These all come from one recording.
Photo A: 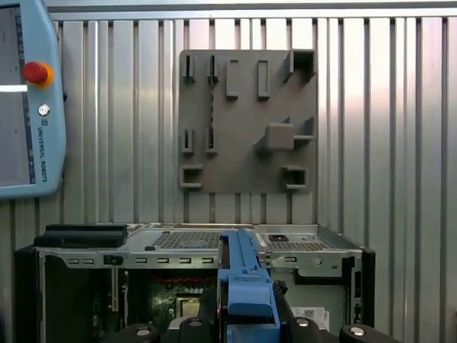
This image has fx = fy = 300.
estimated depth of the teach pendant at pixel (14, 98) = 43.2 cm
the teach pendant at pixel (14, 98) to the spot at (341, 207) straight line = 51.2 cm
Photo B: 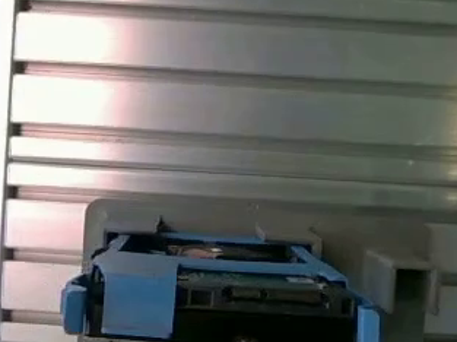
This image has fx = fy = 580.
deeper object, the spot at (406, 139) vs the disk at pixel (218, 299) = The spot at (406, 139)
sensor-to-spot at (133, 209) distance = 36.1 cm
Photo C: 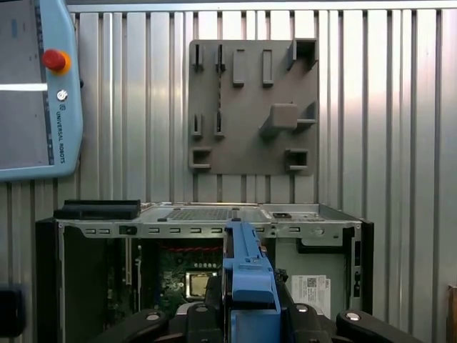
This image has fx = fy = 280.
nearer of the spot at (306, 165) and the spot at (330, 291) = The spot at (330, 291)
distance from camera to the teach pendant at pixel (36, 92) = 43.3 cm
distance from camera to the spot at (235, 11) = 46.1 cm
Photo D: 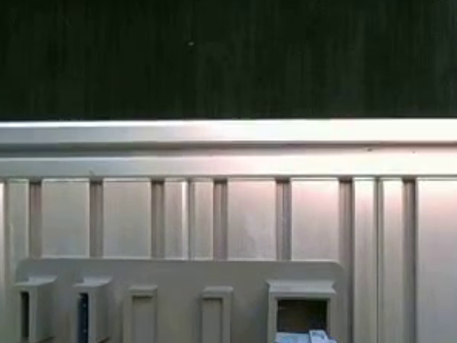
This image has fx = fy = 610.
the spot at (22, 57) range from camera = 128.3 cm
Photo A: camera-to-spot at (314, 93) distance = 46.1 cm
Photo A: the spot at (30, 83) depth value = 42.4 cm
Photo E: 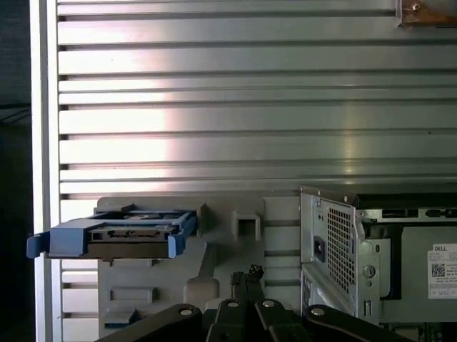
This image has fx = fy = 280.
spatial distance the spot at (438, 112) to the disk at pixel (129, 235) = 41.1 cm
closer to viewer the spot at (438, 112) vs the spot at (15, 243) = The spot at (438, 112)
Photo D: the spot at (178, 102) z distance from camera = 123.8 cm
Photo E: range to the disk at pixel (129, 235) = 22.2 cm
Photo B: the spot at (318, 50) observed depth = 37.1 cm
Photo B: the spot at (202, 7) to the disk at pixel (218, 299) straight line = 21.1 cm
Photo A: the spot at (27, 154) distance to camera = 43.2 cm
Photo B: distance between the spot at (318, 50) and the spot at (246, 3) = 5.5 cm
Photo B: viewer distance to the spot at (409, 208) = 37.9 cm
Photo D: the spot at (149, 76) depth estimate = 125.0 cm
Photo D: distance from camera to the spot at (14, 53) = 128.6 cm
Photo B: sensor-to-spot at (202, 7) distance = 36.4 cm
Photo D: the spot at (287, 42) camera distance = 122.8 cm
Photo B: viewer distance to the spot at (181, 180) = 36.8 cm
